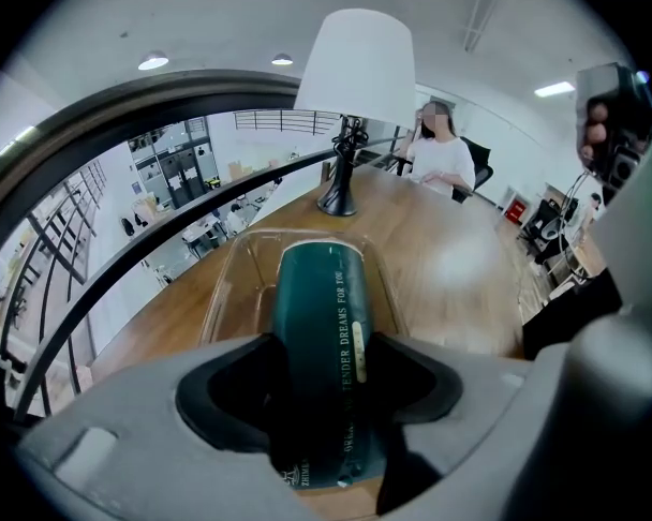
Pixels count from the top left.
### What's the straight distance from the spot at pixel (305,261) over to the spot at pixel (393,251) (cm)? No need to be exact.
~23 cm

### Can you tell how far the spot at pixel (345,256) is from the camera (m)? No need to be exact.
The spot at pixel (345,256) sits about 0.12 m away.

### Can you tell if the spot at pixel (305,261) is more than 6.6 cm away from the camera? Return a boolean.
true

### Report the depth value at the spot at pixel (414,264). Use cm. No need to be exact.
Close to 28 cm.

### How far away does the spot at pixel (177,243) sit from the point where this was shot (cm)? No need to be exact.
Its depth is about 382 cm.

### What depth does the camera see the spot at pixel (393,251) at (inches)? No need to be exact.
It's 12 in away.

